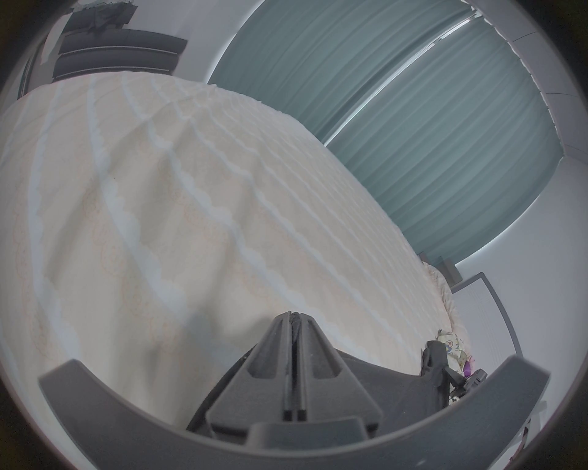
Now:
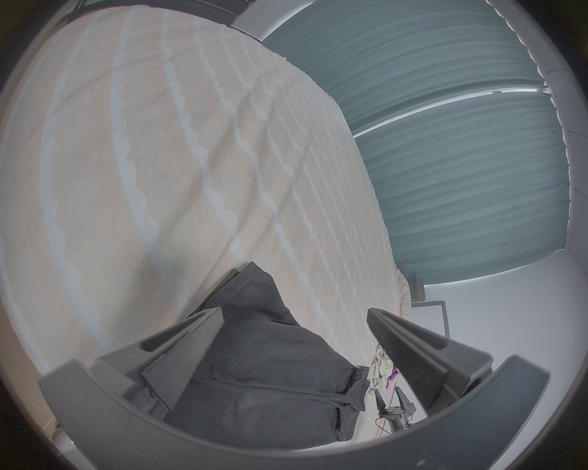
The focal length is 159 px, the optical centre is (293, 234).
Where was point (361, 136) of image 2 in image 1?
[334, 141]
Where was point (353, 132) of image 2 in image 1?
[322, 139]
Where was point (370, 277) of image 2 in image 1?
[407, 298]
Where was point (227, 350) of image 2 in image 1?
out of view
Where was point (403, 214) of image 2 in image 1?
[406, 202]
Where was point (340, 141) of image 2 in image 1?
[310, 151]
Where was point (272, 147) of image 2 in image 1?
[184, 188]
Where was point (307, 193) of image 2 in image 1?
[275, 240]
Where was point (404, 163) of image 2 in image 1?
[386, 150]
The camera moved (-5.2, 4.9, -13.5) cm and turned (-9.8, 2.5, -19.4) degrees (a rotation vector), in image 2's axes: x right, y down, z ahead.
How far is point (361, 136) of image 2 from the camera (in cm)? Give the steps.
In image 1: (334, 141)
Lens distortion: too large to triangulate
Depth by eye: about 121.0 cm
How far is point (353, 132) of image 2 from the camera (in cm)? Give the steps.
In image 1: (322, 139)
Lens distortion: too large to triangulate
Depth by eye: about 122.7 cm
